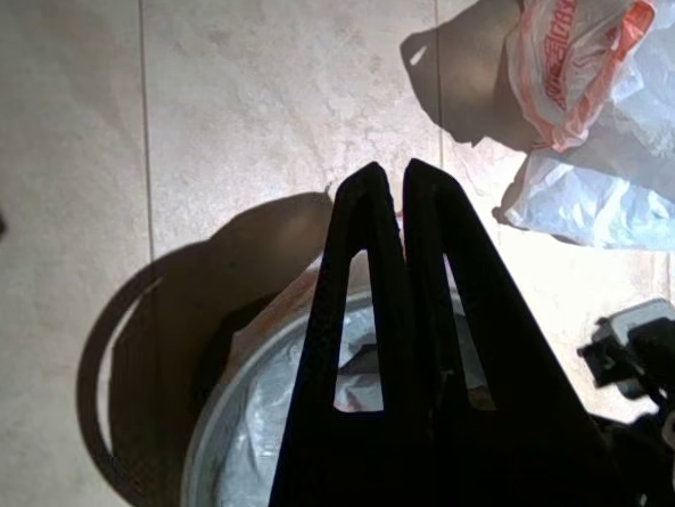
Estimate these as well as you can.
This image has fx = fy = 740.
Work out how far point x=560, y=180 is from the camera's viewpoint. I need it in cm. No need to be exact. 78 centimetres
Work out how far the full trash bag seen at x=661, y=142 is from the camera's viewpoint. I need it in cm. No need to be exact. 58 centimetres
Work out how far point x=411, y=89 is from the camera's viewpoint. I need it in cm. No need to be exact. 78 centimetres
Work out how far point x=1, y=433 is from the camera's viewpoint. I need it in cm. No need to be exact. 68 centimetres
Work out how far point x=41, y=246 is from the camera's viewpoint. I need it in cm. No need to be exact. 68 centimetres
